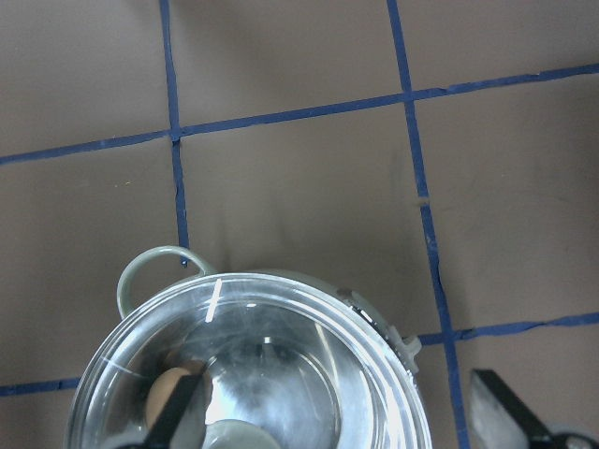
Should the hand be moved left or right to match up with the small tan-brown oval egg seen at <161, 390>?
Left.
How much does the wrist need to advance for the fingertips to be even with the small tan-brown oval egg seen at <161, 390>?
Approx. 17.3 centimeters.
